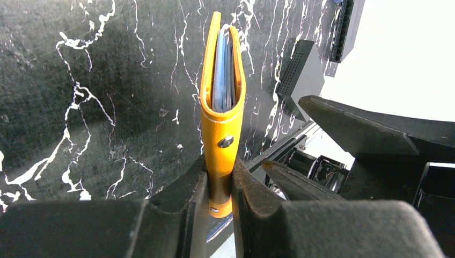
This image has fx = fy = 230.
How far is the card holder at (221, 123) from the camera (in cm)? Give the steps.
Actual size ≈ 1.6 cm
Opposite edges: (201, 113), (242, 117)
Apparent size = √((242 − 201)² + (117 − 113)²) = 41 px
Distance from the camera = focal length × actual size ÷ apparent size = 230 × 1.6 ÷ 41 = 9.0 cm
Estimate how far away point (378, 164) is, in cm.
17.6
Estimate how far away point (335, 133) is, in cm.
17.5
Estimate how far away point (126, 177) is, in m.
0.20
